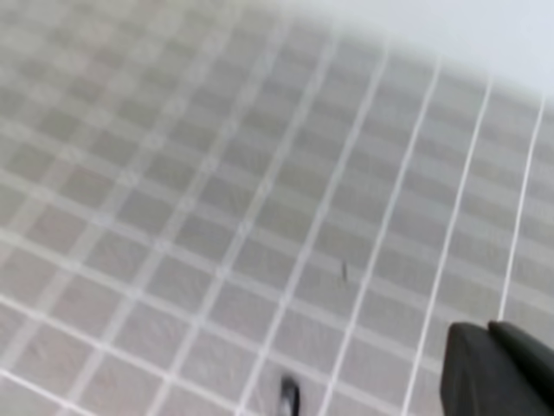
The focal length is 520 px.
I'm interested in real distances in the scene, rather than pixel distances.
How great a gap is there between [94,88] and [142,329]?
236mm

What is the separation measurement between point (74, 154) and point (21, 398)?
201 mm

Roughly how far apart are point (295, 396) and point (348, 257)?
120 mm

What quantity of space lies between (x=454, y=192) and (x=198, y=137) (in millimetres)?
232

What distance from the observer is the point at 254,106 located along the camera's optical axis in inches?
19.63

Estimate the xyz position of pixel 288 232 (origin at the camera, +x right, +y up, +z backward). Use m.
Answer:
(0.017, -0.007, -0.437)

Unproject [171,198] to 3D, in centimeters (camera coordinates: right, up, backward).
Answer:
(-8.1, 2.1, -44.2)

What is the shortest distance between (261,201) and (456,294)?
0.17m

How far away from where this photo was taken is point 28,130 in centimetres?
45.6

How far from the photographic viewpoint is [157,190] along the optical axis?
444 mm

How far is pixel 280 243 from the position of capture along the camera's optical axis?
43.1cm

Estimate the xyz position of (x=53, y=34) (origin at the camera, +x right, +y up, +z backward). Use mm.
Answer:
(-207, 182, -510)

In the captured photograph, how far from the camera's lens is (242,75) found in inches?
20.23

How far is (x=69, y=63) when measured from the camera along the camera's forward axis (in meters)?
0.50

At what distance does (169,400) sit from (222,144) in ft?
0.74

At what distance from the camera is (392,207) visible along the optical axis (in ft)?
1.49

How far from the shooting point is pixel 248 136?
1.581 feet

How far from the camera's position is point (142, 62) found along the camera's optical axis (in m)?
0.51
